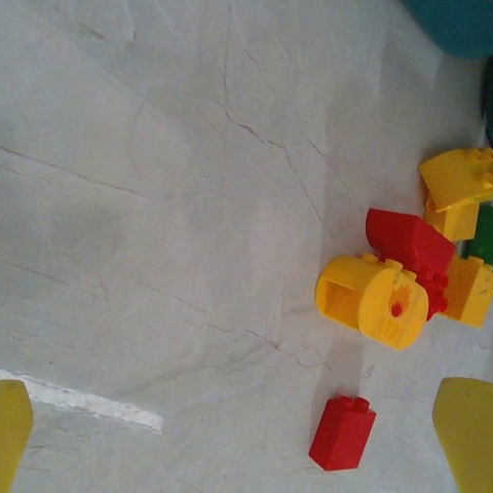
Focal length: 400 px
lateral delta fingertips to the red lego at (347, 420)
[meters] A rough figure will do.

right by 0.07 m

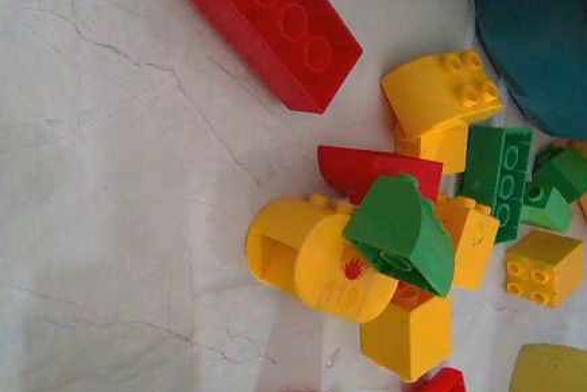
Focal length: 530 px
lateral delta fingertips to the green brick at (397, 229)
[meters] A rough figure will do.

right by 0.05 m

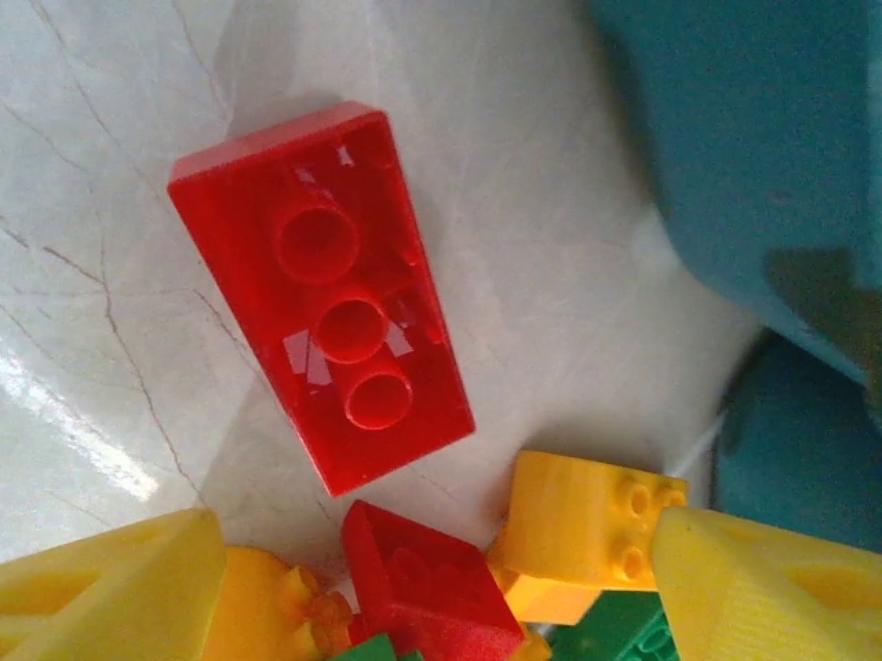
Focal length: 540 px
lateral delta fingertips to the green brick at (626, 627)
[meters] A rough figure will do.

right by 0.06 m

